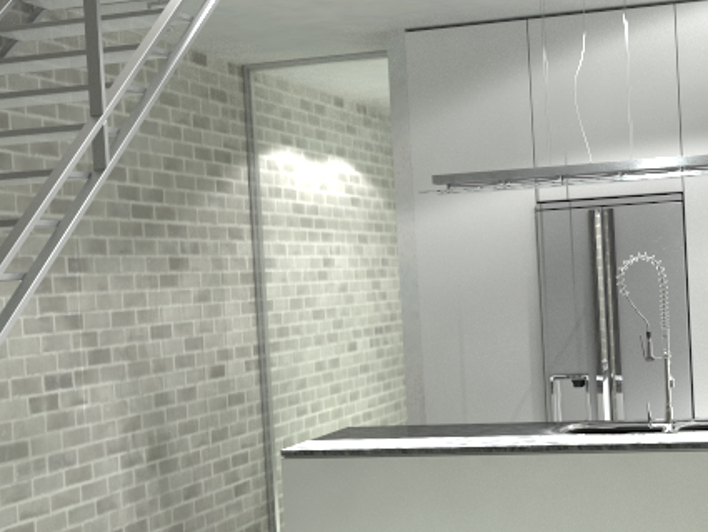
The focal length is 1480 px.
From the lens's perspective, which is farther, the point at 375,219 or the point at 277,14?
the point at 375,219

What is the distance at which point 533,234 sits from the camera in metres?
7.73

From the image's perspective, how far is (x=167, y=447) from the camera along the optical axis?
7.65 metres

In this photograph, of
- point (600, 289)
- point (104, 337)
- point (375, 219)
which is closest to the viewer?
point (104, 337)

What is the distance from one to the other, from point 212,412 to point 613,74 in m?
2.85

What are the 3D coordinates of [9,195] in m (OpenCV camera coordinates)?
(-1.47, -0.30, 6.35)

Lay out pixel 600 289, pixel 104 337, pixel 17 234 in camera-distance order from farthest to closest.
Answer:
1. pixel 600 289
2. pixel 104 337
3. pixel 17 234

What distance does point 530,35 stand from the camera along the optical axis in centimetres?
774

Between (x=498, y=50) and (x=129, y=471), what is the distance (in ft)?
9.46

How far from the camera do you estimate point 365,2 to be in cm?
716

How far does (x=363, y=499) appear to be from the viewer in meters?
6.04

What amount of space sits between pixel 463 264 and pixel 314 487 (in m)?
2.12

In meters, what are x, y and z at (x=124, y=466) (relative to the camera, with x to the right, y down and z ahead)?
(-1.12, 0.97, 7.18)

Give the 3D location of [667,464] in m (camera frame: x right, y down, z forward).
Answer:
(1.21, 0.77, 5.65)

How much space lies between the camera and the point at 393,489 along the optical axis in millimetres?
5995

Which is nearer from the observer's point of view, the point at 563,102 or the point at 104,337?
the point at 104,337

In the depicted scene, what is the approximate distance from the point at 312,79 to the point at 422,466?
11.4ft

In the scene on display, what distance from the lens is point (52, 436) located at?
6553mm

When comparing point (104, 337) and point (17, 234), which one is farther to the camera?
point (104, 337)

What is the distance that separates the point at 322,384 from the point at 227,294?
81 centimetres

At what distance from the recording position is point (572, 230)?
7.63m

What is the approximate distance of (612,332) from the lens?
24.8ft

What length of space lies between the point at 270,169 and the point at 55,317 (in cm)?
253
